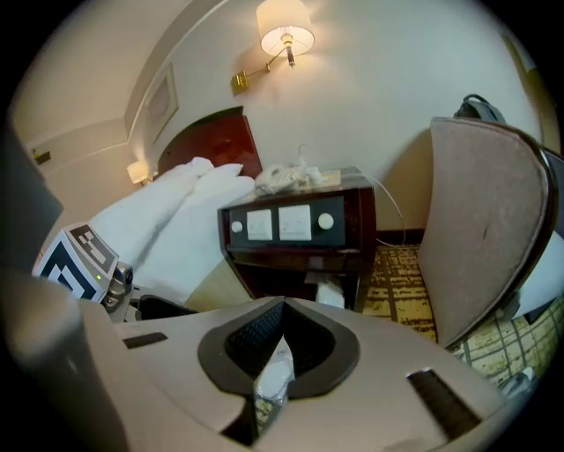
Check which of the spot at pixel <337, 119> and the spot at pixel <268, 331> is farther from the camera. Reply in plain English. Of the spot at pixel <337, 119> and the spot at pixel <268, 331>, the camera is farther from the spot at pixel <337, 119>.
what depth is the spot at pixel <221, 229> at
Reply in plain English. The distance between the lens and the spot at pixel <221, 229> is 48.4 cm.
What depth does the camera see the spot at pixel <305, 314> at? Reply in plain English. The depth at the spot at pixel <305, 314> is 7.5 cm.
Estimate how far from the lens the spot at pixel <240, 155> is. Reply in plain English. The depth of the spot at pixel <240, 155> is 80.3 cm.
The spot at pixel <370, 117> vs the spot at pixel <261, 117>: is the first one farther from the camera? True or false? false
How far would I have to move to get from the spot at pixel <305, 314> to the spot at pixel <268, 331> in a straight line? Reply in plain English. Between the spot at pixel <305, 314> and the spot at pixel <268, 331>, the distance is 3.1 cm.
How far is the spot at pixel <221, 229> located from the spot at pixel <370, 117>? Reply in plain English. From the spot at pixel <221, 229> to the spot at pixel <370, 117> it is 84.3 cm.
